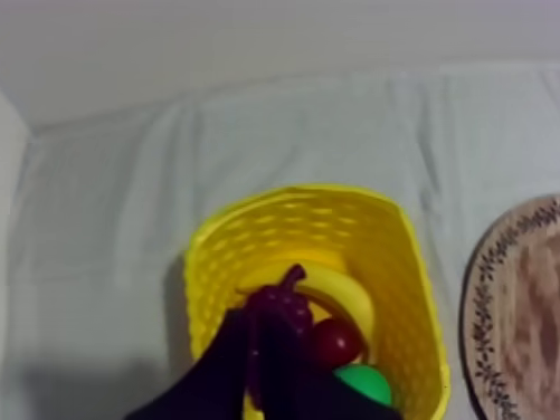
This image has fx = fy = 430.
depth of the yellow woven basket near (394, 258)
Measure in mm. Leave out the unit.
377
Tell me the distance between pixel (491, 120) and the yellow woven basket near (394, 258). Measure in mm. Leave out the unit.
279
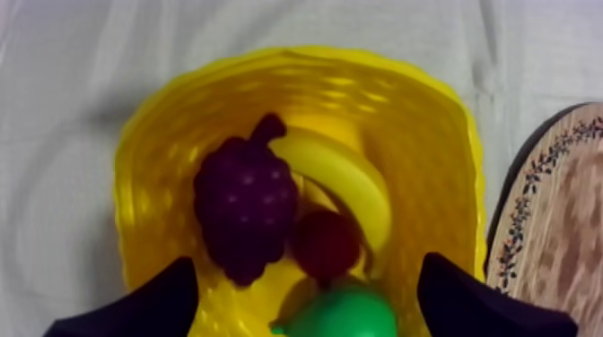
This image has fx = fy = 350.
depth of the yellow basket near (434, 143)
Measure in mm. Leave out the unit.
194
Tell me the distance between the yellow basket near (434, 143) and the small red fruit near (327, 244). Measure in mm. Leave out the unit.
99
